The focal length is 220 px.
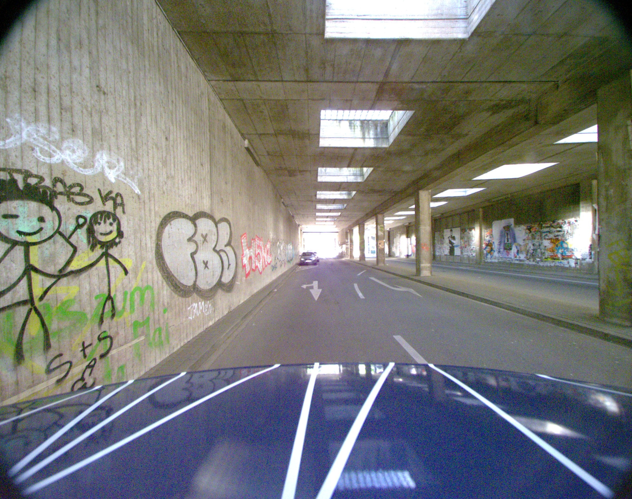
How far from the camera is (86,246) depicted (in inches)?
82.1

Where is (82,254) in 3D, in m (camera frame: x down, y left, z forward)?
(0.02, 2.16, 2.04)

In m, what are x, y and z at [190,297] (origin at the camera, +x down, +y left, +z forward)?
(0.77, 2.15, 3.77)

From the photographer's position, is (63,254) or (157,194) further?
(157,194)

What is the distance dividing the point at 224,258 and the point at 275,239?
6882 millimetres

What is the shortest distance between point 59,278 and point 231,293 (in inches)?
151

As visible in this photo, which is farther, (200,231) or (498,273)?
(498,273)

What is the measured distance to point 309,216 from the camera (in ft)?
73.8

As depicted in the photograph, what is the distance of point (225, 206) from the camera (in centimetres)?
534

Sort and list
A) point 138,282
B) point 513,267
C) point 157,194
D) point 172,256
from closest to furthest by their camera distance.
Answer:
point 138,282 < point 157,194 < point 172,256 < point 513,267

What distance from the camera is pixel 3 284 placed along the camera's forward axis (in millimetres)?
1505

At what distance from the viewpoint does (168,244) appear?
3.21 metres

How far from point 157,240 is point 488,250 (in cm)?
2091

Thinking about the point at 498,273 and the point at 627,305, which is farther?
the point at 498,273

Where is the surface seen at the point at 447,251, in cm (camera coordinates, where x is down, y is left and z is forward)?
(-10, -1323, 2255)

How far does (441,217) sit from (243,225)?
22.4m

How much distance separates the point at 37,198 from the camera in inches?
67.4

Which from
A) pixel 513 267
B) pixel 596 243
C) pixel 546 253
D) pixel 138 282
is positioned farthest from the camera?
pixel 513 267

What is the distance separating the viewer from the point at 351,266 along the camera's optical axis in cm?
2014

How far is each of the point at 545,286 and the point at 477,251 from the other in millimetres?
10401

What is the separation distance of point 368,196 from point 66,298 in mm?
13533

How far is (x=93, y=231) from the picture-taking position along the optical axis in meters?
2.12

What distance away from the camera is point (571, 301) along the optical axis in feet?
20.3
